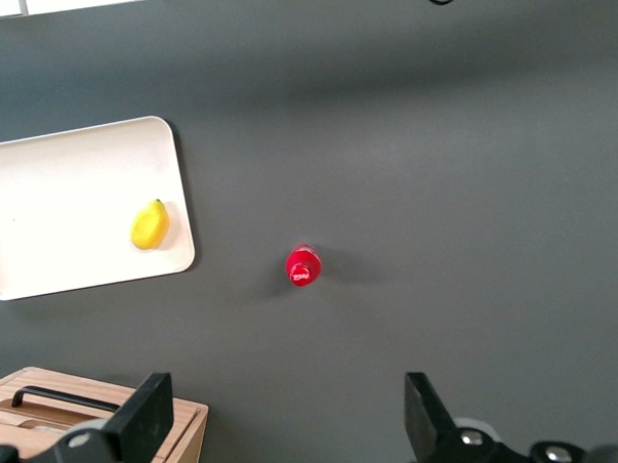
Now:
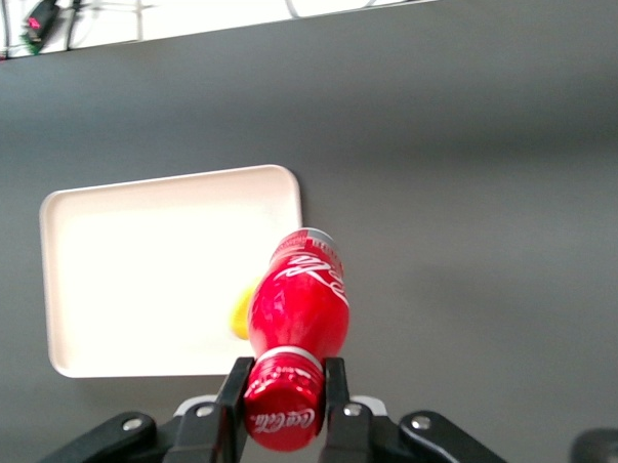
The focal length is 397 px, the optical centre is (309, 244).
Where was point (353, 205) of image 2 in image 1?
[215, 143]
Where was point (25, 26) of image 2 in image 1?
out of view
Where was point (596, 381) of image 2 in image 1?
[389, 251]
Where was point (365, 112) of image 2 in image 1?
[218, 72]
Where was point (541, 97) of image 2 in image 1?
[341, 56]
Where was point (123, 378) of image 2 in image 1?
[51, 294]
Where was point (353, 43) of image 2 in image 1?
[204, 18]
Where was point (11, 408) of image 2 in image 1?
out of view
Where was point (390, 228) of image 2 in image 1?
[244, 159]
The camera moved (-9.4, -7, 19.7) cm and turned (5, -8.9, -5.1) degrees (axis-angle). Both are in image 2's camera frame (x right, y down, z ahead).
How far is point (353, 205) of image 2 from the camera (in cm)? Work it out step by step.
In image 1: (215, 143)
Lens distortion: small
Without the rotation = (215, 143) rotated by (-5, 8.9, 5.1) degrees = (287, 176)
Parallax in x = 287 - 353 = -66 px
Pixels from centre = 287 - 309 = -22 px
Depth = (focal length * move right - pixels from centre * move ahead) / parallax = (397 * (-9.4) - (-22) * 19.7) / (-66) = (-3731.8 - (-433.4)) / (-66) = -3298.4 / (-66) = 50.0 cm
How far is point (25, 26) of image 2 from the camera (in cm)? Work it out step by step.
In image 1: out of view, so can't triangulate
Depth ~ 56.0 cm
